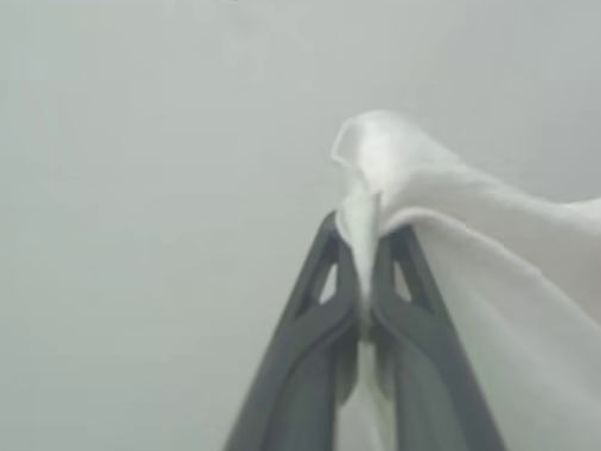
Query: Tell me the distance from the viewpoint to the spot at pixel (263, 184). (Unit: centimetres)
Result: That's 59.0cm.
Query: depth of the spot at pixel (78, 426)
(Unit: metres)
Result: It's roughly 0.671m from the lens.
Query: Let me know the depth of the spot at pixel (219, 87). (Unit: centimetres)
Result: 55.5cm.
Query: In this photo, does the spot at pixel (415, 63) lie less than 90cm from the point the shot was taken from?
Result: yes
